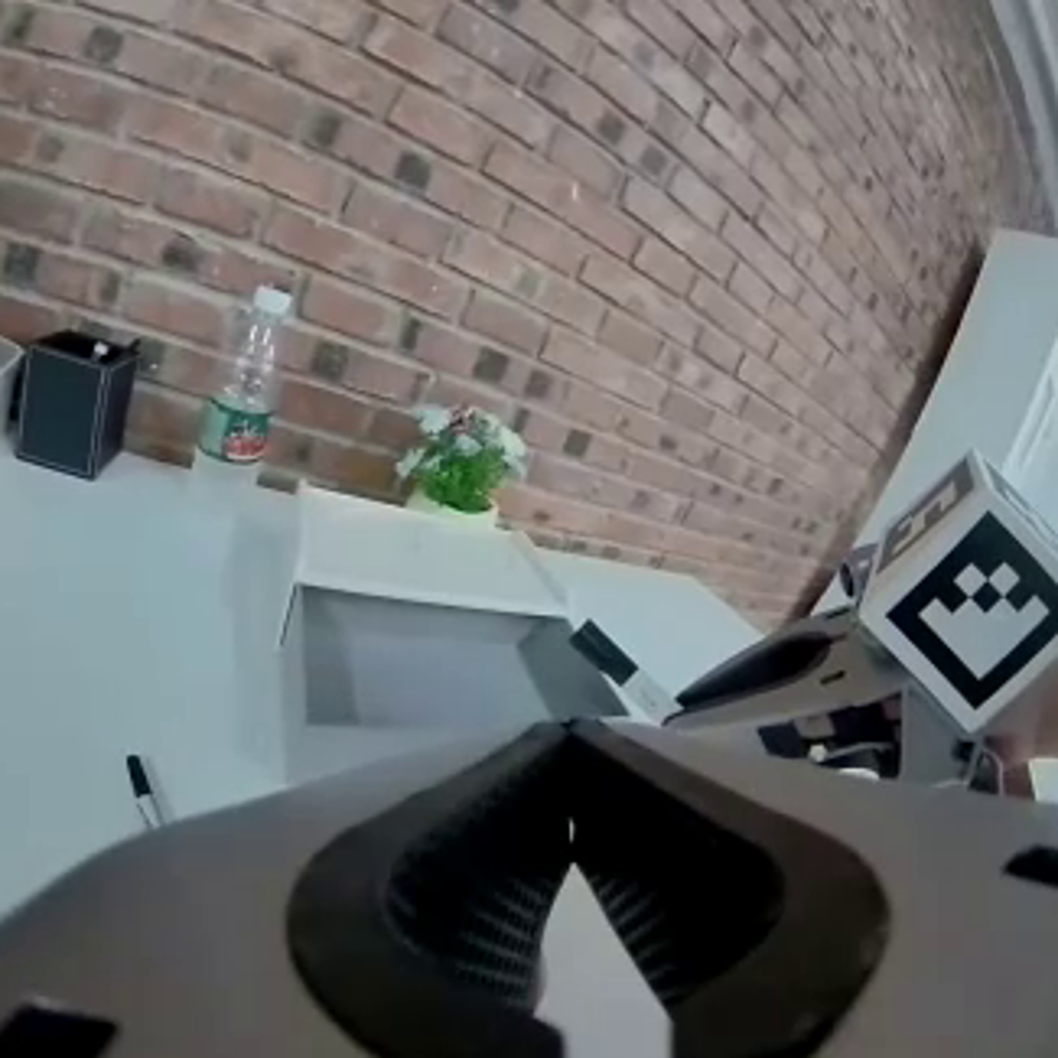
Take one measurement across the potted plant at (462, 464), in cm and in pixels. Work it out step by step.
Physical span: about 10.9 cm
Edges: (413, 448), (506, 478)
Span in the image = sqrt((506 - 413)^2 + (478 - 448)^2) = 98 px
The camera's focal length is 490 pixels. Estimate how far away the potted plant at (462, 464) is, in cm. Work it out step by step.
Distance = focal length * physical span / span in the image = 490 * 10.9 / 98 = 54.5 cm
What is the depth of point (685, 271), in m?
0.710
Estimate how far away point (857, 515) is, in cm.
129.5
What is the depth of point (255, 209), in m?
0.436
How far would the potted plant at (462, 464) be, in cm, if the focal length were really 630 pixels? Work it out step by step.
Distance = focal length * physical span / span in the image = 630 * 10.9 / 98 = 70.1 cm
